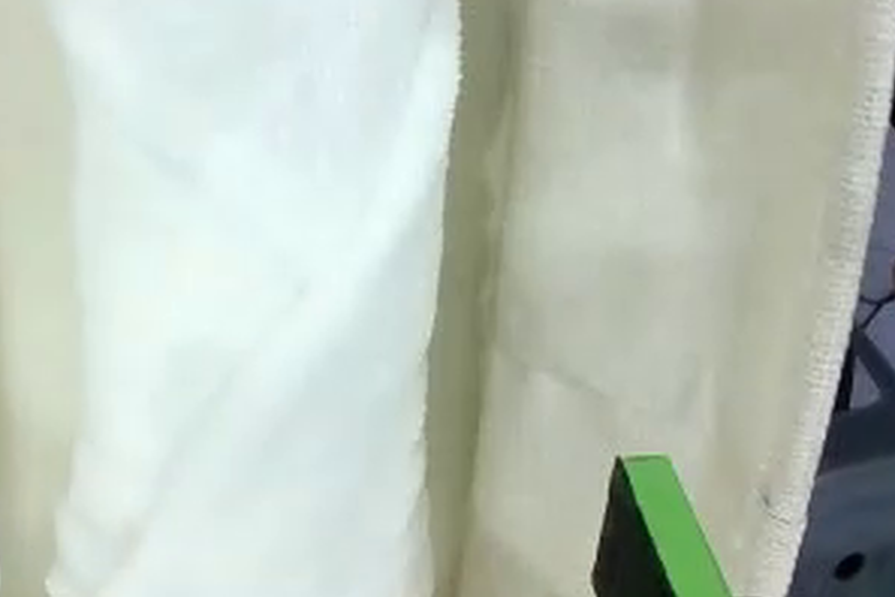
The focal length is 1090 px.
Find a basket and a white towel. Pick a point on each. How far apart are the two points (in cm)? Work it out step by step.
Basket: at (857, 82), depth ≈ 16.4 cm
White towel: at (242, 200), depth ≈ 18.6 cm
Gap across the image ≈ 10.4 cm
Depth gap = 18.6 − 16.4 = 2.2 cm
Total distance = √(gap across the image² + depth gap²) = √(10.4² + 2.2²) = 10.6 cm
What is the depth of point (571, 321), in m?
0.260
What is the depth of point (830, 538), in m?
0.958
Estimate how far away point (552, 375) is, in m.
0.268
